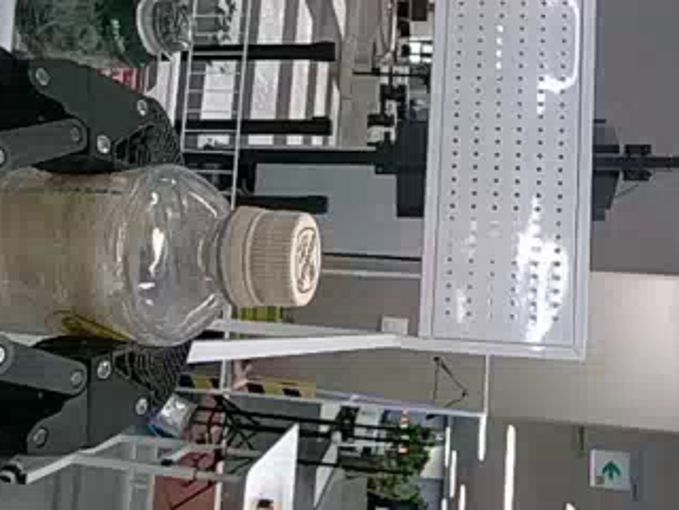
Estimate the distance from the camera to the surface at (x=457, y=481). A rough figure will do.
3.3 meters
Which is farther from the spot the photo was taken from, the surface at (x=18, y=37) or the surface at (x=293, y=366)?
the surface at (x=293, y=366)
Can you tell how far the surface at (x=425, y=302) is from the camera? A rough figure will do.
0.5 meters
Say which is more distant from the camera: the surface at (x=389, y=158) or the surface at (x=340, y=24).
the surface at (x=340, y=24)
Compute the norm of the vector from the surface at (x=340, y=24) to the surface at (x=425, y=302). A rough figure will do.
6.2 meters
How far is the surface at (x=537, y=160) from me, looking through this camera? A rough figure will do.
0.5 meters
Q: distance between the surface at (x=457, y=481) and the surface at (x=293, y=366)? A rough figure will do.
1.8 meters
